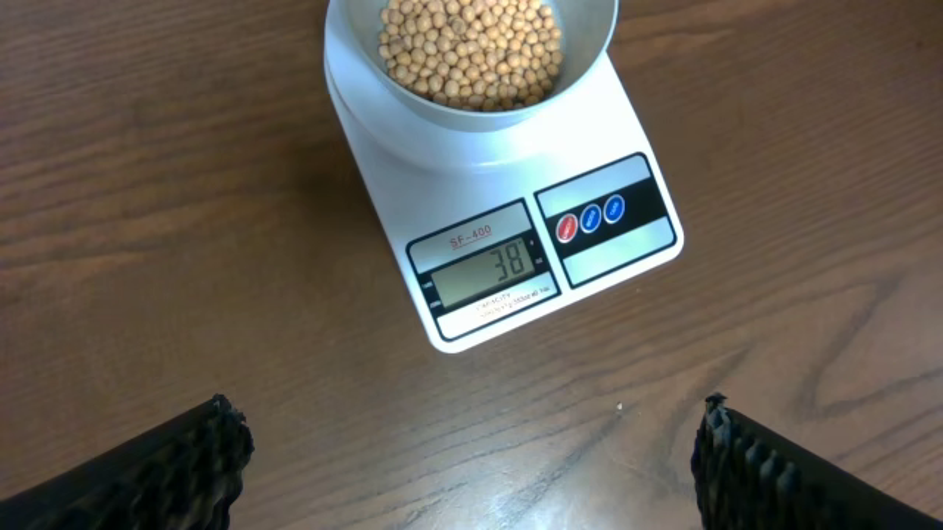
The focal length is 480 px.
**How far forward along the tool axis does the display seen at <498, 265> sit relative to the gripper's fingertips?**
The approach depth from the fingertips to the display seen at <498, 265> is about 155 mm.

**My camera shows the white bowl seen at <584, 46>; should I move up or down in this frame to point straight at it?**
Seen from the hand camera, aiming at the white bowl seen at <584, 46> calls for a shift up.

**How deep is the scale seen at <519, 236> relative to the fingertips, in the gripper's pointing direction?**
Moving straight along its axis, the tool tip reaches the level of the scale seen at <519, 236> after 163 mm.

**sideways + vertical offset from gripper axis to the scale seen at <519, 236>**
The alignment correction needed for the scale seen at <519, 236> in the gripper frame is 23 mm to the right and 25 mm down.

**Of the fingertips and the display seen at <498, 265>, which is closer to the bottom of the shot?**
The fingertips are closer to the bottom edge than the display seen at <498, 265>.

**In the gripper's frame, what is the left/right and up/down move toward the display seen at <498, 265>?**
The alignment correction needed for the display seen at <498, 265> in the gripper's own frame is 12 mm to the right and 38 mm down.

